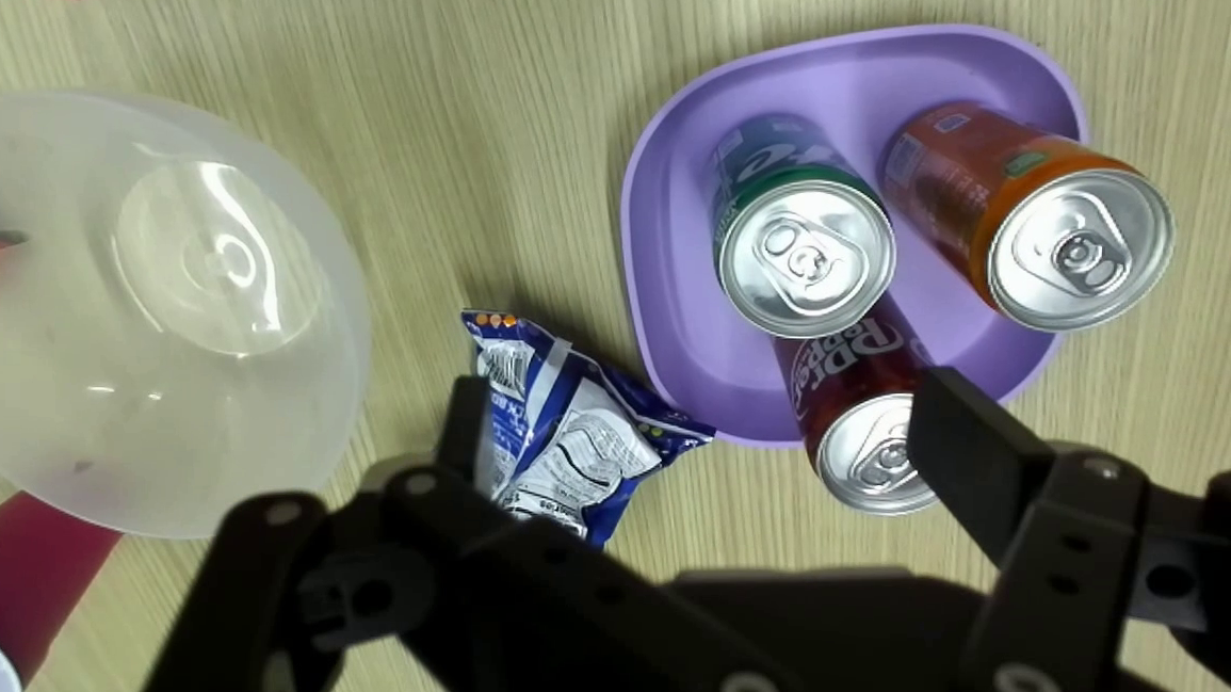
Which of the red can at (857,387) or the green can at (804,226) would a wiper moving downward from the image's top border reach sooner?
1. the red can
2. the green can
2
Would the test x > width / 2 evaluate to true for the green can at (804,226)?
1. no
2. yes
2
